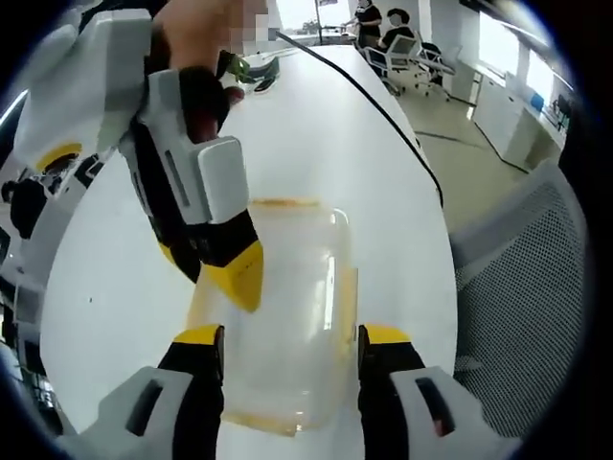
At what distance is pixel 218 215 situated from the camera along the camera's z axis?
0.075 metres

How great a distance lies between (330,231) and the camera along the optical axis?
236 mm

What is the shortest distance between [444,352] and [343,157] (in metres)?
0.299

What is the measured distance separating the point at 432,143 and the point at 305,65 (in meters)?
1.477

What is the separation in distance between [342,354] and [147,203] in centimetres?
20.1

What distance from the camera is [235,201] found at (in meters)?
0.079

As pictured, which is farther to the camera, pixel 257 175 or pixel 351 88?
pixel 351 88

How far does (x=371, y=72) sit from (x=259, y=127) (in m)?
0.528

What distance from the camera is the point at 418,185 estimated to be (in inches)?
9.97

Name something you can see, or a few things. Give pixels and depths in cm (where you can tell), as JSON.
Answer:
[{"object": "grey mesh chair", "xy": [517, 287]}, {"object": "black cable", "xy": [366, 94]}, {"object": "white table", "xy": [315, 134], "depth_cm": 34.2}, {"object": "clear plastic food container", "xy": [292, 307]}]

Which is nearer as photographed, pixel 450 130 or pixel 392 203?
pixel 392 203

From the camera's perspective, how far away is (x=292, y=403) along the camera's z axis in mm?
143

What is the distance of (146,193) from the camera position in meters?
0.095

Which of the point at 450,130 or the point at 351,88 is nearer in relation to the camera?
the point at 351,88

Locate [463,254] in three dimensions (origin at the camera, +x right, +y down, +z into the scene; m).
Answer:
(0.202, 0.028, 0.192)

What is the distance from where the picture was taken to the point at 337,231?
9.24 inches

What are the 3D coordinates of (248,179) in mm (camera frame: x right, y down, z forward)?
(-81, -81, 302)

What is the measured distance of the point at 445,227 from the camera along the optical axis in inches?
8.45
